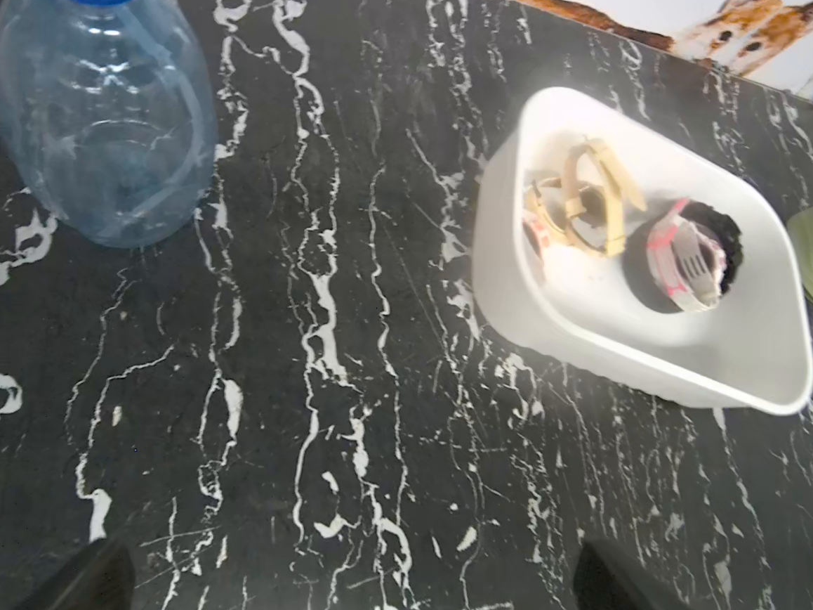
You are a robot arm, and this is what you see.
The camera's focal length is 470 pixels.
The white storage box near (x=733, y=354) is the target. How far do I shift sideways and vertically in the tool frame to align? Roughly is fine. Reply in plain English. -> Move the gripper 286 mm to the right and 110 mm down.
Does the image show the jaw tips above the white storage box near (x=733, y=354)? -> No.
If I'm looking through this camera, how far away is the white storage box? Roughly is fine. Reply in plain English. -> 356 mm or so.
